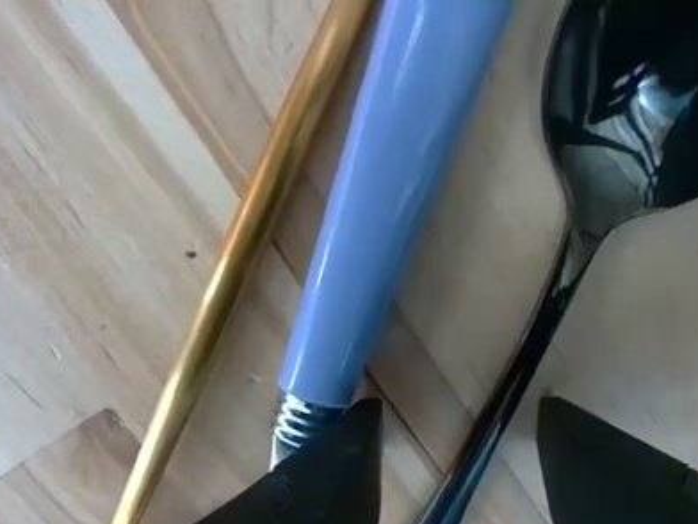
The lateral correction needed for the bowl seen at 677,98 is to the right.
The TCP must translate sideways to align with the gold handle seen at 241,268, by 4.0cm left.
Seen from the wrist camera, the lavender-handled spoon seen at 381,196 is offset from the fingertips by 1.5cm left.
